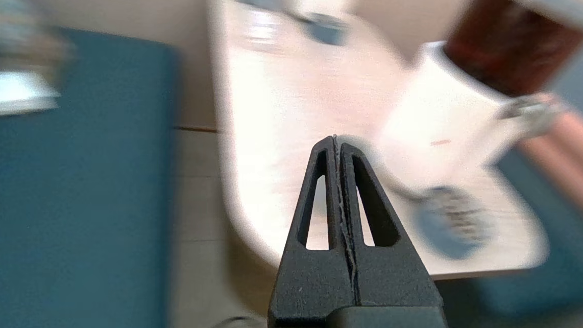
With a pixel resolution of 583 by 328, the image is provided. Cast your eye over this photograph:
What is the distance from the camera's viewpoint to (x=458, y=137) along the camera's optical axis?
52.8 centimetres

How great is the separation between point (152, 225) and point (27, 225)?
228mm

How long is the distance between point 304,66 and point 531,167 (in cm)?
106.7

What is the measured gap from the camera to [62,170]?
0.79 metres

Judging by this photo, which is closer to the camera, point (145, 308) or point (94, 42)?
point (145, 308)

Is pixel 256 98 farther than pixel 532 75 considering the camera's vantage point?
Yes

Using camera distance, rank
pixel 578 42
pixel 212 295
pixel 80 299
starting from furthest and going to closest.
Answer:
1. pixel 212 295
2. pixel 80 299
3. pixel 578 42

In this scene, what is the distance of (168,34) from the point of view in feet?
4.51

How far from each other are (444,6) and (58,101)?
1.54 m

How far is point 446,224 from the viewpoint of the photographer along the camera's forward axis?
1.778 ft

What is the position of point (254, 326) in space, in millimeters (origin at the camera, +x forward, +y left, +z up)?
(1086, 118, -528)

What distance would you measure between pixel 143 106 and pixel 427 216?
882mm

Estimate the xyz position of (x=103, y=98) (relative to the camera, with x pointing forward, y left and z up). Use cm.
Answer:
(101.0, 56.1, 19.4)

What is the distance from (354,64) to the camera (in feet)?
3.36

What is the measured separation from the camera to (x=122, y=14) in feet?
4.18

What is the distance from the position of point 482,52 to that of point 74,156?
900 mm

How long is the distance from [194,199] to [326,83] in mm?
789

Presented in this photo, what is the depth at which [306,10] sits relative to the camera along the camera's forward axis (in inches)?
44.99

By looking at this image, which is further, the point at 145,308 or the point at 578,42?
the point at 145,308

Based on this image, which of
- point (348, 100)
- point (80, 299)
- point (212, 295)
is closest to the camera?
point (80, 299)

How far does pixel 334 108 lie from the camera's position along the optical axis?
0.80 metres

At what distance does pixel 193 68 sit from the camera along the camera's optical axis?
1.51m

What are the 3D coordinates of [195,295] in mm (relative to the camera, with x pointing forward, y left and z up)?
(1106, 315, -434)
